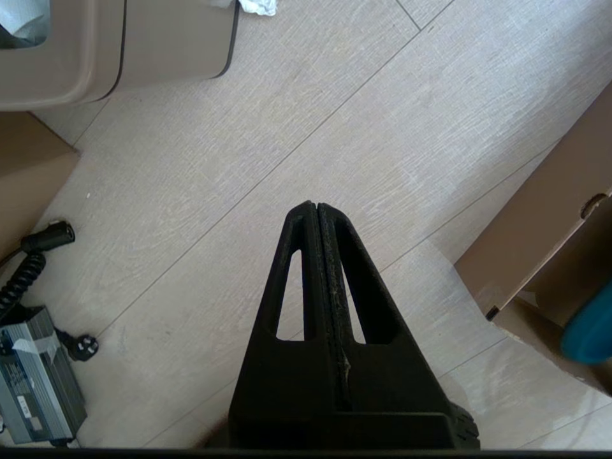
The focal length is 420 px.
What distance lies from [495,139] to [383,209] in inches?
6.09

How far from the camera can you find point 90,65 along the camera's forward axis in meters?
0.200

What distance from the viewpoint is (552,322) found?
0.580 meters

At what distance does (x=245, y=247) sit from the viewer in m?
0.584

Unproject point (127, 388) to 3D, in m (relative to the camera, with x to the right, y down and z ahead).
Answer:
(-0.309, 0.273, 0.686)

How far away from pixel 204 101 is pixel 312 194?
181 mm

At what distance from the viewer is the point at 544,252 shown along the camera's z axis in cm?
43.0

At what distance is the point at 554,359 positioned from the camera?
1.608ft

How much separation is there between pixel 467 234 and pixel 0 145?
569 mm

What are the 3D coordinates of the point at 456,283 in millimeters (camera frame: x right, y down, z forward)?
(205, 74, 584)

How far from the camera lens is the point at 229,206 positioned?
0.562 metres

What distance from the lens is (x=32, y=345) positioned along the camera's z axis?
0.589m

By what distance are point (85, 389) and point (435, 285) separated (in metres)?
0.608

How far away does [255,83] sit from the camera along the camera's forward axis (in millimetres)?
500

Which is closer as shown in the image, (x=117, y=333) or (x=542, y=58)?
(x=542, y=58)

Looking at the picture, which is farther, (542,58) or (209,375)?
(209,375)

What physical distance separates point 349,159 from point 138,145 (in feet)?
0.913

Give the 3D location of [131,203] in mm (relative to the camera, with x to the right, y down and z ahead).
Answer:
(-248, -37, 569)

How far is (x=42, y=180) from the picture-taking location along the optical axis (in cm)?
48.7

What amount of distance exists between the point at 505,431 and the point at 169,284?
58.3 cm

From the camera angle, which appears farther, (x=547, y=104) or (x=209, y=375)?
(x=209, y=375)
